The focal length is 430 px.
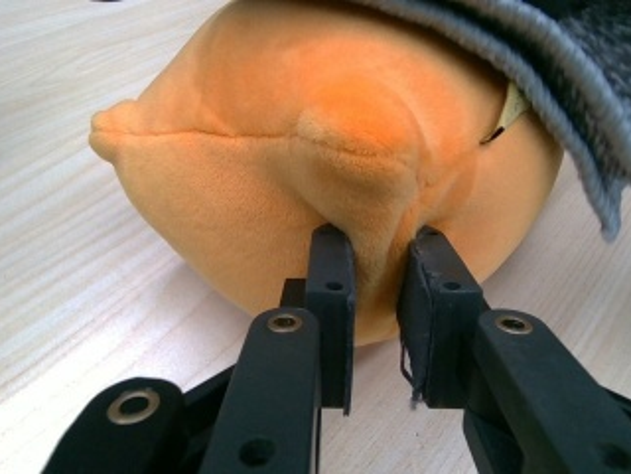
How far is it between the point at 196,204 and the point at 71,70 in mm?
215

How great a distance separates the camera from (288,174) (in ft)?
0.298

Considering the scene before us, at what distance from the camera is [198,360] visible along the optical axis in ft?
0.500

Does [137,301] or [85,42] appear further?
[85,42]

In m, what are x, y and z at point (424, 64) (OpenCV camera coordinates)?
(0.027, -0.043, 0.105)

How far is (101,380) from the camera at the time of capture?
0.487 feet

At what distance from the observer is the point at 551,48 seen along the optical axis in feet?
0.288

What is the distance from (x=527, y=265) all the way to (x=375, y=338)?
0.100 metres

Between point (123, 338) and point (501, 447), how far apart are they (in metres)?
0.135

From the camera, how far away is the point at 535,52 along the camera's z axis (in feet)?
0.292

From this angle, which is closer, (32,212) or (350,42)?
(350,42)

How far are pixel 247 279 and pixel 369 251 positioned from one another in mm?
36

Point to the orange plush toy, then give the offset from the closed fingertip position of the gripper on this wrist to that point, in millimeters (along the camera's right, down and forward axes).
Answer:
(314, 168), offset (-16, -21, -29)

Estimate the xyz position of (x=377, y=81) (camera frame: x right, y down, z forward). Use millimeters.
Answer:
(14, -34, 93)

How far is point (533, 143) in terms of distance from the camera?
0.112 m

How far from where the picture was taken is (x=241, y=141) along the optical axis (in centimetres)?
9.3

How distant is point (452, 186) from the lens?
93 mm

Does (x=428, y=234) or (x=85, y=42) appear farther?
(x=85, y=42)
